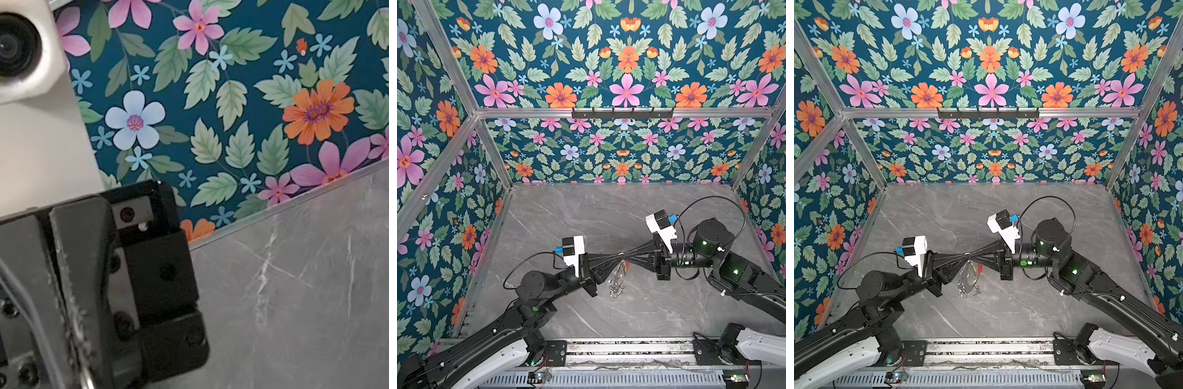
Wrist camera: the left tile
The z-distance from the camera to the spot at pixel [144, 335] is 17.7 centimetres.
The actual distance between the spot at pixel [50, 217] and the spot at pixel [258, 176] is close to 64.9 centimetres.
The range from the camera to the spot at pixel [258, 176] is 78.5 centimetres.
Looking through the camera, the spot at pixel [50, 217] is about 15.3 centimetres away.
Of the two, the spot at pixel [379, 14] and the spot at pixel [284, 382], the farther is the spot at pixel [379, 14].
